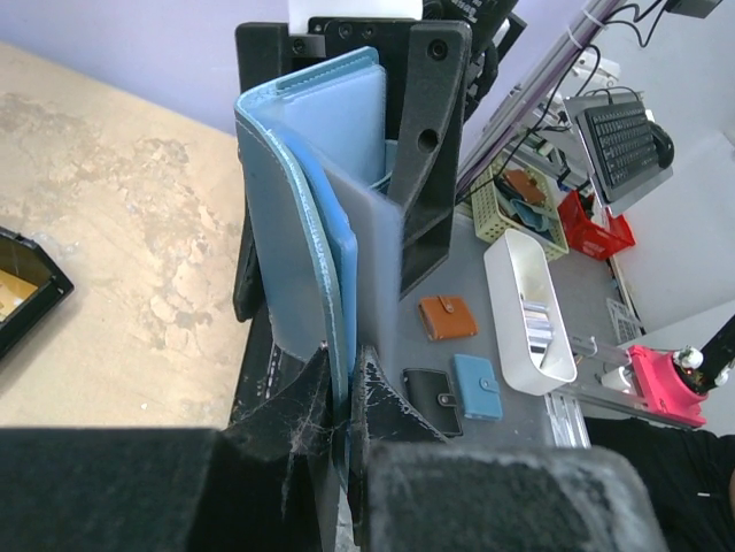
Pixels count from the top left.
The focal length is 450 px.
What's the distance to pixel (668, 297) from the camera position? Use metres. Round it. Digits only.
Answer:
2.64
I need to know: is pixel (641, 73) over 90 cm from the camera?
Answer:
Yes.
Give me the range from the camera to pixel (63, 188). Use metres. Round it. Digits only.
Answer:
0.61
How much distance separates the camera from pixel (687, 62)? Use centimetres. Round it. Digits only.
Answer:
222
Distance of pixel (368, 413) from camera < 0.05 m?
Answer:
No.
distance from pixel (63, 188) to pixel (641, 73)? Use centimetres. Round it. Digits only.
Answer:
262
